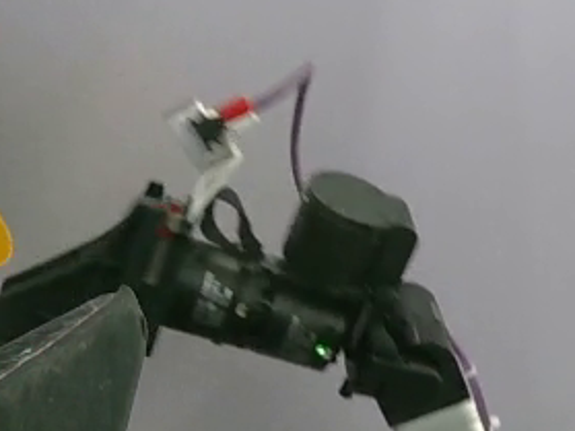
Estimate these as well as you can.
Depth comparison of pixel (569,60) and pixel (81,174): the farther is pixel (81,174).
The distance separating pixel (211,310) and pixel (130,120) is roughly 51.3 centimeters.
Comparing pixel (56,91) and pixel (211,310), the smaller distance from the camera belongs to pixel (211,310).
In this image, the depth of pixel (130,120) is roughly 94.4 centimeters.
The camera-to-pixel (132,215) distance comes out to 44.3 centimeters.
